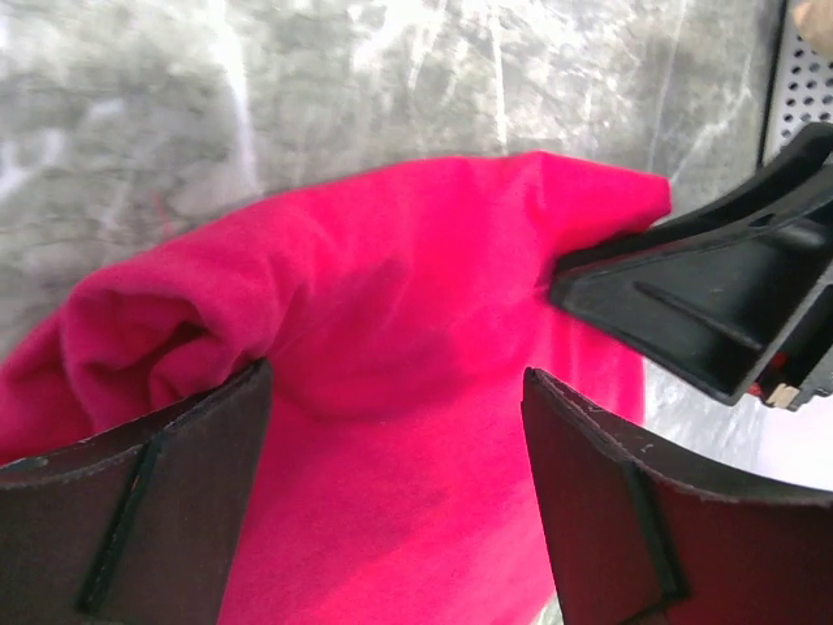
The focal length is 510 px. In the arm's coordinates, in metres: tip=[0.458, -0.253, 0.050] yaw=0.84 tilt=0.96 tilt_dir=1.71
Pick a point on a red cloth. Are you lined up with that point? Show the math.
Red cloth: pixel (388, 287)
Going straight down, the gripper lands at: (354, 361)
Offset right in the picture ≈ 0.011 m
Offset up in the picture ≈ 0.023 m
Picture right, in the arm's axes = (cos(yaw), sin(yaw)) = (cos(0.84), sin(0.84)) = (0.667, 0.745)
Picture up, in the arm's axes = (-sin(yaw), cos(yaw)) = (-0.745, 0.667)
Move = offset right × picture right + offset up × picture up = 0.011 × (0.667, 0.745) + 0.023 × (-0.745, 0.667) = (-0.010, 0.024) m
Target = tip + move = (0.458, -0.253) + (-0.010, 0.024) = (0.448, -0.229) m
Length of the move = √((-0.010)² + 0.024²) = 0.026 m
Lined up (within 0.02 m)? 0.026 ≥ 0.02, so no
